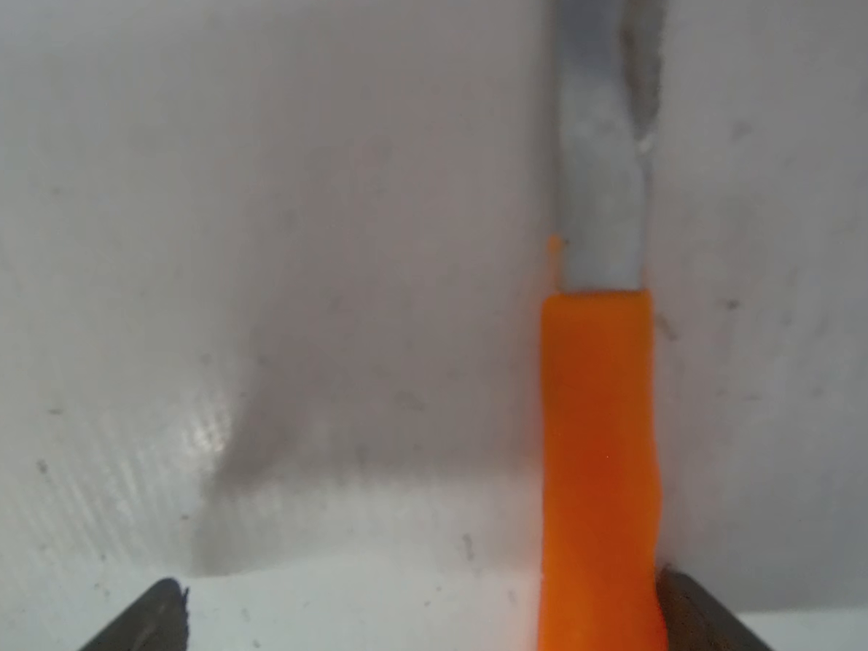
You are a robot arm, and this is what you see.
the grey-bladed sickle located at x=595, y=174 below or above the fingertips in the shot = Above
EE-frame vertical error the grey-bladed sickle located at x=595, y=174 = 3 in up
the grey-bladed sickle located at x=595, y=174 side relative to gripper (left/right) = Right
